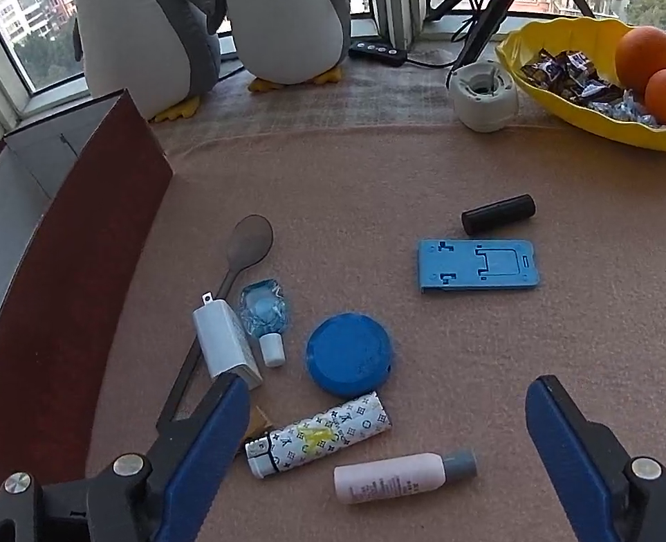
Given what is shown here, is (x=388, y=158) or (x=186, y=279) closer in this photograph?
(x=186, y=279)

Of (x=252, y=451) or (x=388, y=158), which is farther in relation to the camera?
(x=388, y=158)

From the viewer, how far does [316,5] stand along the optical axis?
356mm

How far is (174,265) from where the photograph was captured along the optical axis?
320 millimetres

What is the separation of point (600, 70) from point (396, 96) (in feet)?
0.765

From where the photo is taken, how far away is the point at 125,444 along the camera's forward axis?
244 mm

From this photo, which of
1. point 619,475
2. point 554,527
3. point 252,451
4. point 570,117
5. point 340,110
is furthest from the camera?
point 340,110

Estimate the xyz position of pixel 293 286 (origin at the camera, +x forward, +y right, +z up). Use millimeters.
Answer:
(287, -27, -11)

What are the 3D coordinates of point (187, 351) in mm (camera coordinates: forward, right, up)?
(275, -100, -54)

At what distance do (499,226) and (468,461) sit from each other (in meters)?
0.164

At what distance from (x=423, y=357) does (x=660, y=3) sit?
1.836ft

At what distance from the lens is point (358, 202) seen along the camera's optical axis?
12.57 inches

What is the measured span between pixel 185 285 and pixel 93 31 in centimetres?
32.8

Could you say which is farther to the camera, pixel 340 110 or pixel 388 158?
pixel 340 110

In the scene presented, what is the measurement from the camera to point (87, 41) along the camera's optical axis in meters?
0.384

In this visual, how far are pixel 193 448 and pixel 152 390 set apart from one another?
0.210 metres

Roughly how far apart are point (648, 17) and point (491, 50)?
0.256 metres

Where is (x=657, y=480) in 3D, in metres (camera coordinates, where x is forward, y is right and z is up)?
(0.057, 0.061, -0.041)

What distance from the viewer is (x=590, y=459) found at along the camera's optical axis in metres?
0.069

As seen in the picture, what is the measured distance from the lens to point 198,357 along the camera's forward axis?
270 mm

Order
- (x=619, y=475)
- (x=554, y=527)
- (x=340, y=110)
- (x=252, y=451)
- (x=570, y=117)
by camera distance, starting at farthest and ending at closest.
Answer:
(x=340, y=110), (x=570, y=117), (x=252, y=451), (x=554, y=527), (x=619, y=475)

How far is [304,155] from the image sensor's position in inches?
14.22

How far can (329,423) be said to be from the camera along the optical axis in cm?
22.0
